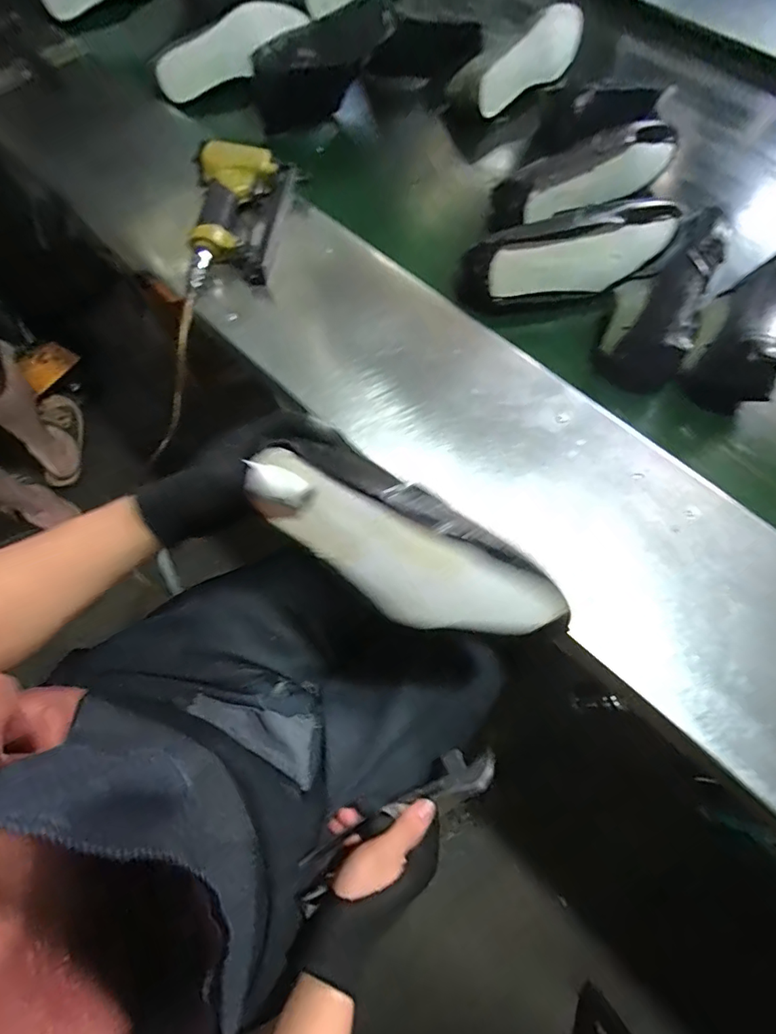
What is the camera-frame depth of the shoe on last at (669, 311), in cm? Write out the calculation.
Edge pixels: (708, 206), (640, 393)
Actual size across the line of sight ≈ 23.4 cm
Size in pixels = √((708 − 640)² + (393 − 206)²) = 199 px
Focal length ≈ 490 px
Distance = focal length × actual size ÷ size in pixels = 490 × 23.4 ÷ 199 = 57.6 cm
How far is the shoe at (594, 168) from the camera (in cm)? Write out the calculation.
Edge pixels: (490, 204), (677, 146)
Actual size across the line of sight ≈ 27.2 cm
Size in pixels = √((677 − 490)² + (204 − 146)²) = 196 px
Distance = focal length × actual size ÷ size in pixels = 490 × 27.2 ÷ 196 = 68.0 cm
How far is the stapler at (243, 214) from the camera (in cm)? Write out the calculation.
Edge pixels: (252, 145), (217, 264)
Actual size across the line of sight ≈ 15.9 cm
Size in pixels = √((252 − 217)² + (264 − 145)²) = 124 px
Distance = focal length × actual size ÷ size in pixels = 490 × 15.9 ÷ 124 = 62.8 cm
